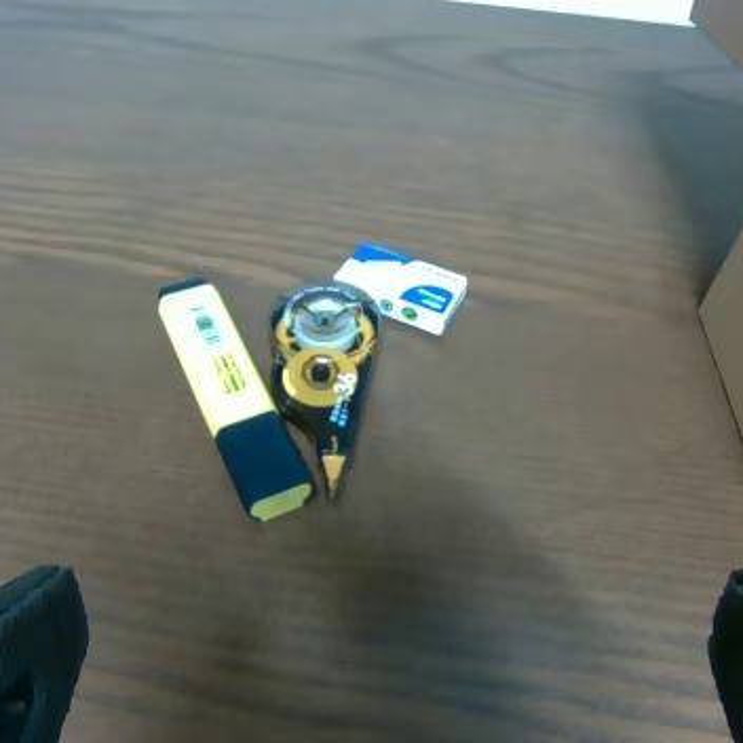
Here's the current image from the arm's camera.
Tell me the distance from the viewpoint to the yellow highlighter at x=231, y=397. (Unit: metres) About 0.253 m
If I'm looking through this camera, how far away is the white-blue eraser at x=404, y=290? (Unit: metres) About 0.301 m
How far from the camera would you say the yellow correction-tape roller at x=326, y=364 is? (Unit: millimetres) About 270 mm
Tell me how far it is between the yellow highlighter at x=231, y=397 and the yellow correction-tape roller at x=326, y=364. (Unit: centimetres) About 3.9 cm
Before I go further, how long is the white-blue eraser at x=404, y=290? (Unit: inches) About 2.2 in
